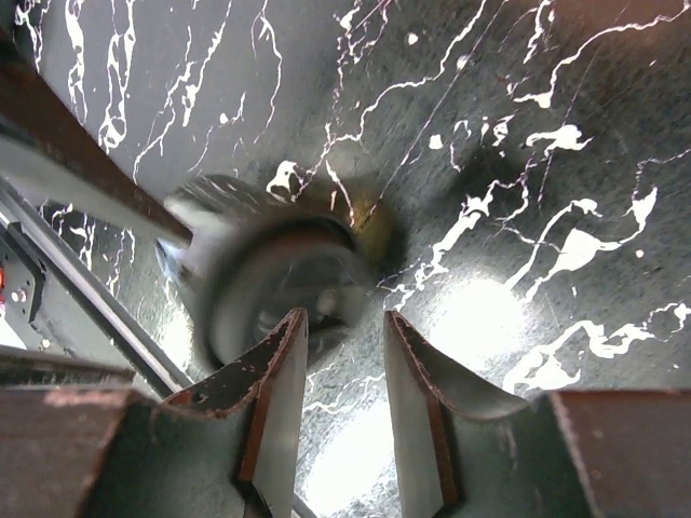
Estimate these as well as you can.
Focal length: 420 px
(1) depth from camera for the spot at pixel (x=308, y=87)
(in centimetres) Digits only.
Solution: 22.9
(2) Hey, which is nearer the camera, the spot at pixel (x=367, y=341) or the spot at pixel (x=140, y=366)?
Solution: spot at pixel (x=367, y=341)
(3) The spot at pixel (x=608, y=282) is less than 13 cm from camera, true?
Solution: no
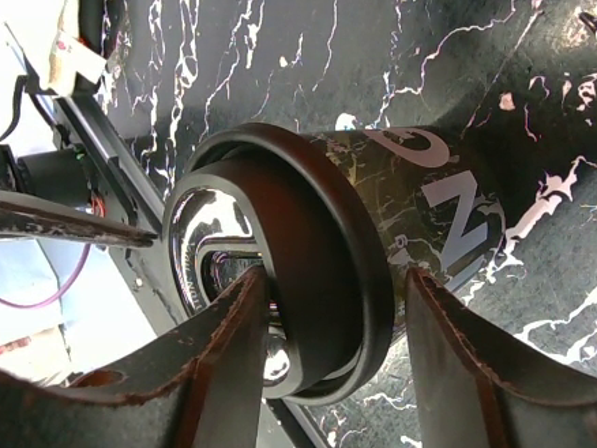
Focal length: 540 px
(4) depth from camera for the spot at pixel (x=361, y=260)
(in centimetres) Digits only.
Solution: 13.3
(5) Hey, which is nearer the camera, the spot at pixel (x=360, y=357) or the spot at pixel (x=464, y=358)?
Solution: spot at pixel (x=464, y=358)
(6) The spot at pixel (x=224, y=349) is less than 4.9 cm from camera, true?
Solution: no
